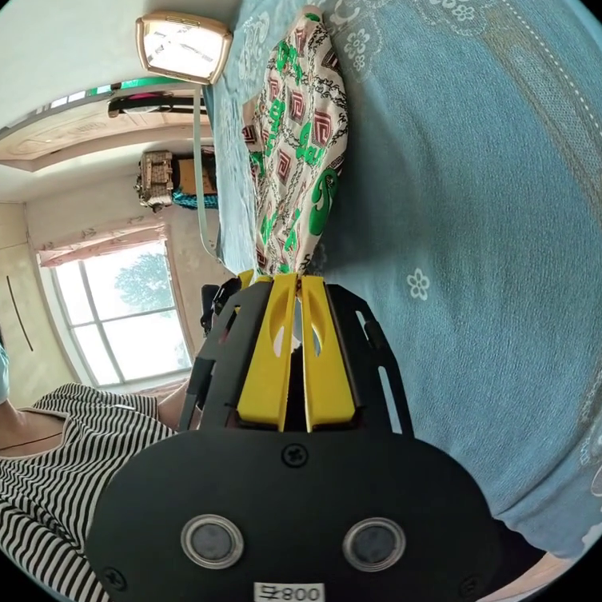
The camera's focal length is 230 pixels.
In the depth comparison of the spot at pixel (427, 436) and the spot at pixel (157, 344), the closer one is the spot at pixel (427, 436).
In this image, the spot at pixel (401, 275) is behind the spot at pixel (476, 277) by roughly 0.06 metres.
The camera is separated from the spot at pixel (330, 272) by 0.28 metres.
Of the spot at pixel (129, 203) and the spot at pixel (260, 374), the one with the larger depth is the spot at pixel (129, 203).
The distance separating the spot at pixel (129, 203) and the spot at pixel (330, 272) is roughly 3.58 metres.
